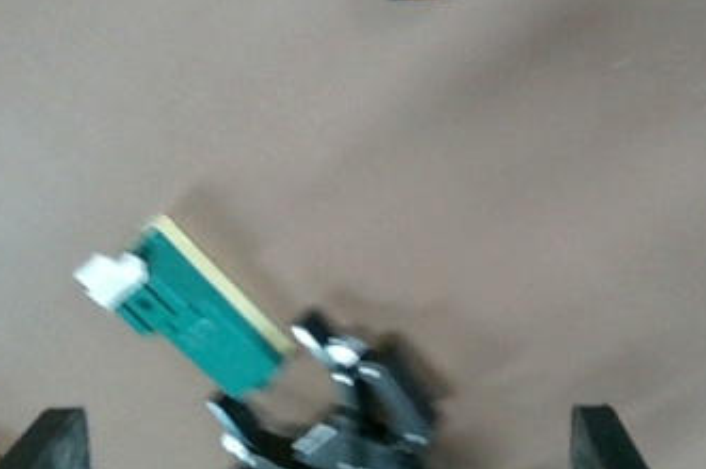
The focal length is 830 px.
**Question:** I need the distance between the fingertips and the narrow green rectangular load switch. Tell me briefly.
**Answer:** 339mm, roughly.

